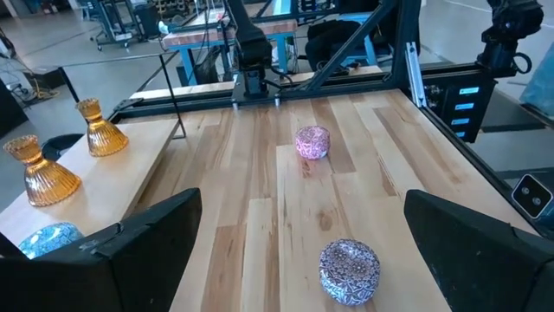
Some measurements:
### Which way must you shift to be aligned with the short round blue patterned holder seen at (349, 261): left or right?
My answer: right.

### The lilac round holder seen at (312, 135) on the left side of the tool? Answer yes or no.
no

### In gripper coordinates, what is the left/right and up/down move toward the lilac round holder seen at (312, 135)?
It's 4.9 centimetres right and 7.6 centimetres down in the gripper's frame.

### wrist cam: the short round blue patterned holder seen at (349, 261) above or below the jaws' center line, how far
Moving 14.4 centimetres down aligns it.

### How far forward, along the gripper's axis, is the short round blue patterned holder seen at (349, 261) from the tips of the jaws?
That'd be 14.2 centimetres.

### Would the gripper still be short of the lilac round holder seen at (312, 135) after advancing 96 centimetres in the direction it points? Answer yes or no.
no

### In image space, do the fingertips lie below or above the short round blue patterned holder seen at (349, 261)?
The fingertips appear above the short round blue patterned holder seen at (349, 261) in the photo.

